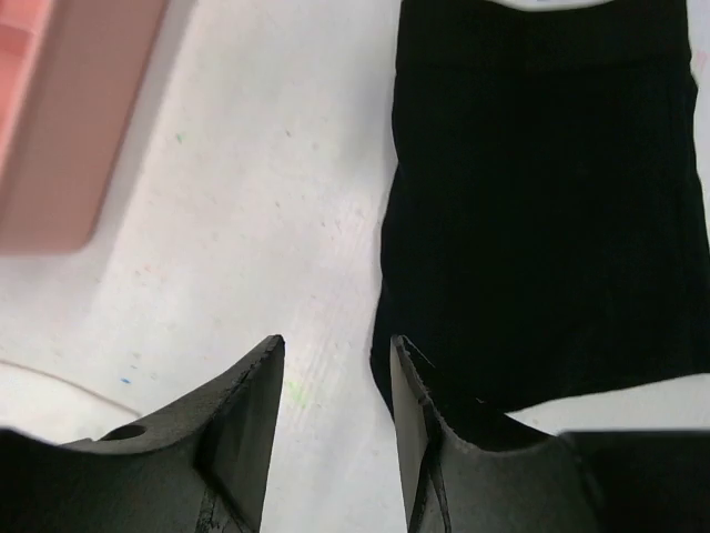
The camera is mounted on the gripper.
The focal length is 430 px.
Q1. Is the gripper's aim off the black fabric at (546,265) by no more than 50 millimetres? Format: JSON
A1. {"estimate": false}

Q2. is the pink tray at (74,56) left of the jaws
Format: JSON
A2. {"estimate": true}

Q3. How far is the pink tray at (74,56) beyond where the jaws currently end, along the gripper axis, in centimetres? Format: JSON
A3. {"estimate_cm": 13.9}

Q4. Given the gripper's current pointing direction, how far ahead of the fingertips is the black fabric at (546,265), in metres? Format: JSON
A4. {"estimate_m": 0.085}

